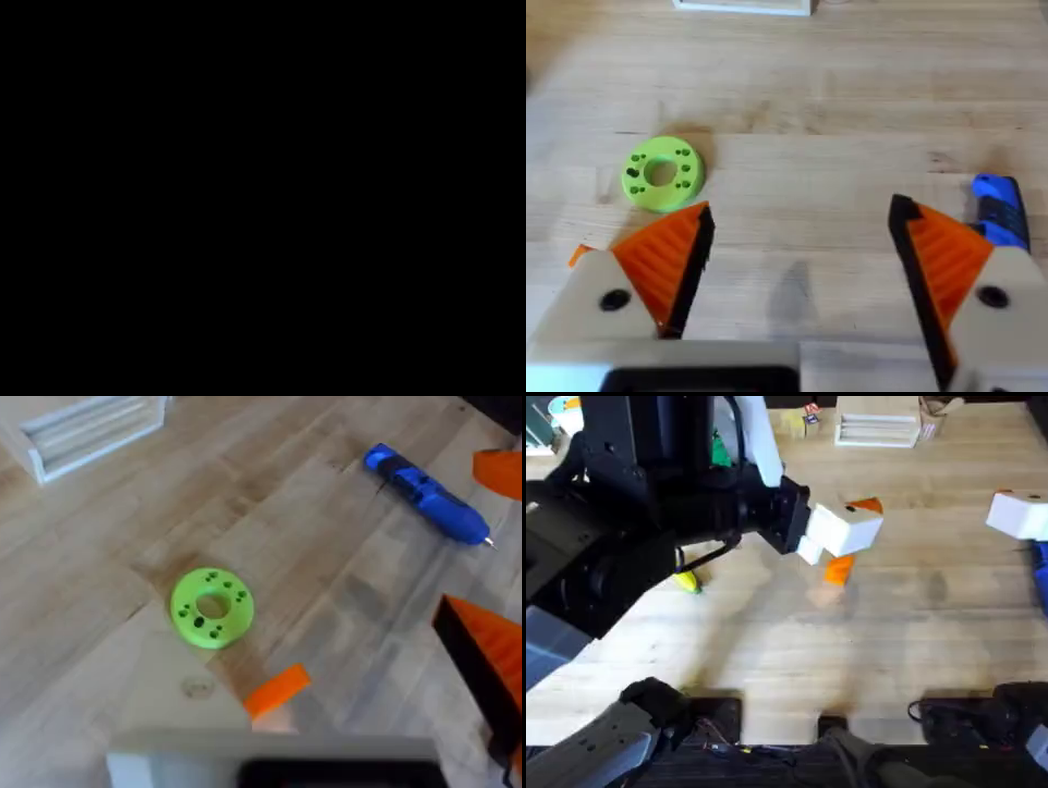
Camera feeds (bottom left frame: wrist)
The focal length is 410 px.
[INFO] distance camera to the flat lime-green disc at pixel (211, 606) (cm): 45
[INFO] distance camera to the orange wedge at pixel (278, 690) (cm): 36
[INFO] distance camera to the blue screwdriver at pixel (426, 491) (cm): 58
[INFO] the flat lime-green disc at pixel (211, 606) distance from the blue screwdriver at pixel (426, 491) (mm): 358
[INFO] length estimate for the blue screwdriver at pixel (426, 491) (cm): 23
